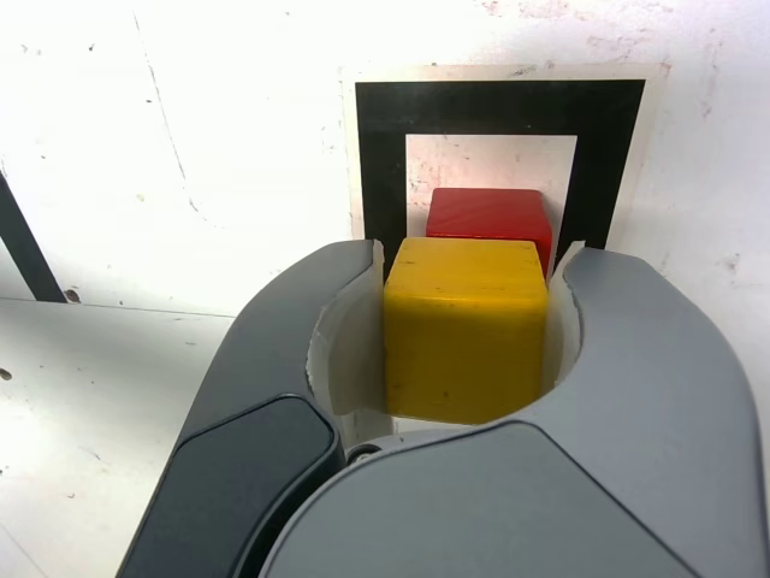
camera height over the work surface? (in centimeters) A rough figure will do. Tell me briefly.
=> The lens's height over the work surface is 18 cm.
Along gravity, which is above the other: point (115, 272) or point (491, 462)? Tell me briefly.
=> Of point (115, 272) and point (491, 462), point (491, 462) is higher.
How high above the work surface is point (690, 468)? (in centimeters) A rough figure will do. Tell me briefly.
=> Point (690, 468) is 14 cm above the work surface.
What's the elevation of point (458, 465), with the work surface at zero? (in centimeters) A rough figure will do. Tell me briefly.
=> Relative to the work surface, the height of point (458, 465) is 14 cm.
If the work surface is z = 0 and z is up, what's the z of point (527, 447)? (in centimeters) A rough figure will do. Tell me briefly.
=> Relative to the work surface, the height of point (527, 447) is 14 cm.
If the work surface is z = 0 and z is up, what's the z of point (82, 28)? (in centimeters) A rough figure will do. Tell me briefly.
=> Measured up from the work surface, point (82, 28) is at 0 cm.
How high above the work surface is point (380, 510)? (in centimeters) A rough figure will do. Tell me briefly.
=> Point (380, 510) is 15 cm above the work surface.
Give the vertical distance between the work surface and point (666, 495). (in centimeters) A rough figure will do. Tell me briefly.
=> Measured up from the work surface, point (666, 495) is at 14 cm.
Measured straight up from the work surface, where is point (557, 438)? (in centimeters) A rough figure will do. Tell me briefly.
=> Point (557, 438) is 13 cm above the work surface.
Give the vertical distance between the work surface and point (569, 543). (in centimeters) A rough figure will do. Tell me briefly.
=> Relative to the work surface, the height of point (569, 543) is 15 cm.
